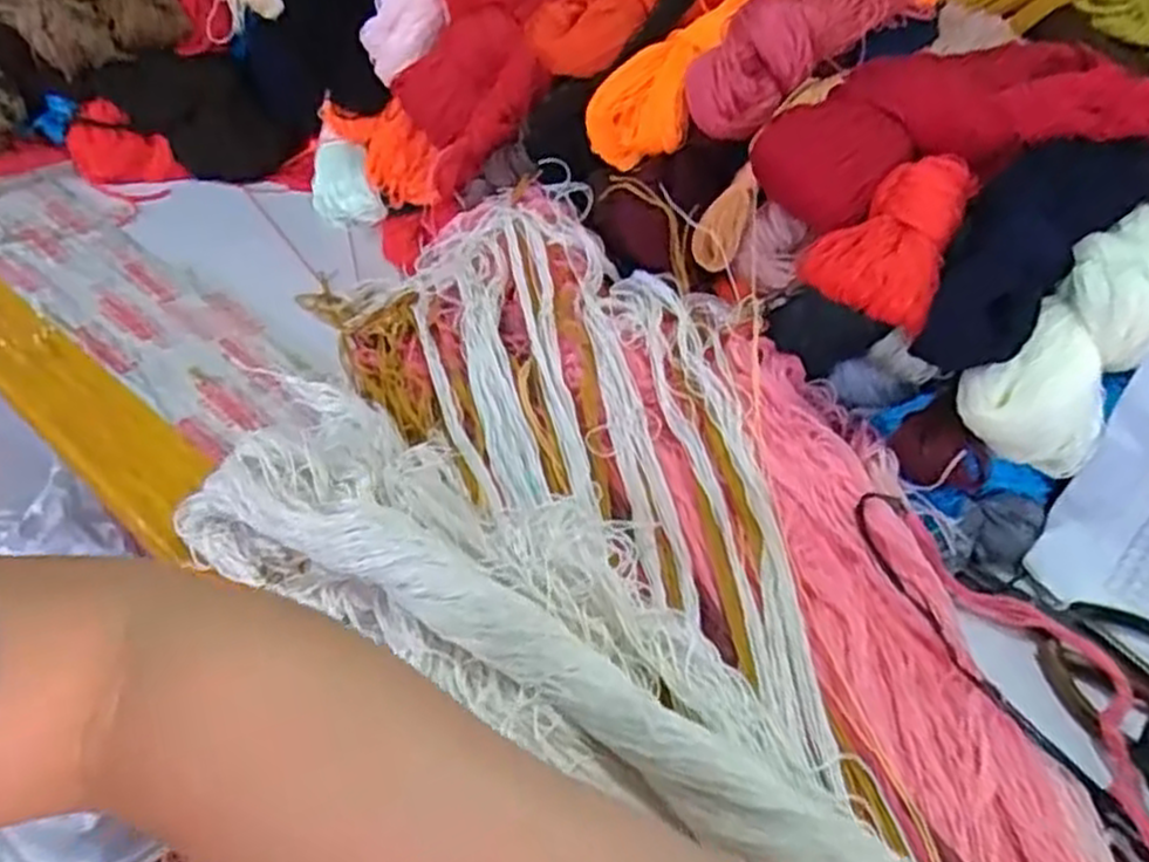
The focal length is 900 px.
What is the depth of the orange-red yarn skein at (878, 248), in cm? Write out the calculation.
Endpoints: (949, 155), (874, 320)
Physical size ≈ 11.7 cm
Apparent size = √((949 - 874)² + (320 - 155)²) = 181 px
Depth = focal length × physical size / apparent size = 900 × 11.7 / 181 = 58.2 cm
